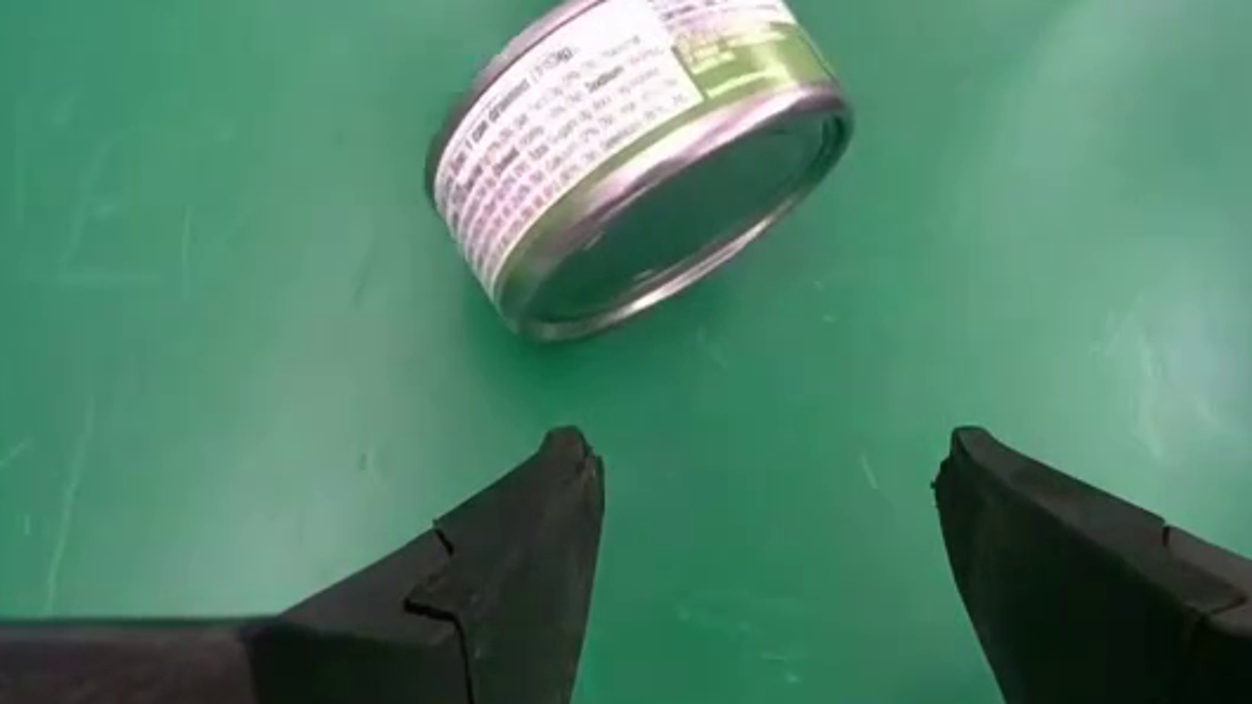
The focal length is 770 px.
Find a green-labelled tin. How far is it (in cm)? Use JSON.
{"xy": [650, 126], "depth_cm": 12.6}
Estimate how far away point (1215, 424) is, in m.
0.24
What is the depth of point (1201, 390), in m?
0.24
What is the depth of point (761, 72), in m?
0.13
